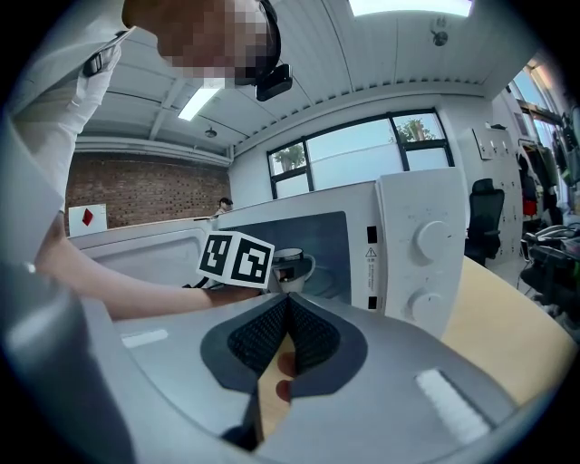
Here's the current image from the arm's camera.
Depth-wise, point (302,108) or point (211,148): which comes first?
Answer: point (302,108)
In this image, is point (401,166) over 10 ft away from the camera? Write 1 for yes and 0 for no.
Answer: 0
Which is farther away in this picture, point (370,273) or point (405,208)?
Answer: point (370,273)
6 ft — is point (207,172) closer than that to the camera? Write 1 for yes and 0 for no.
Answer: 0
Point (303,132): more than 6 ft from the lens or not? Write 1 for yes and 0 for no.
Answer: 1
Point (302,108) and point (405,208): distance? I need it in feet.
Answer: 9.5 ft
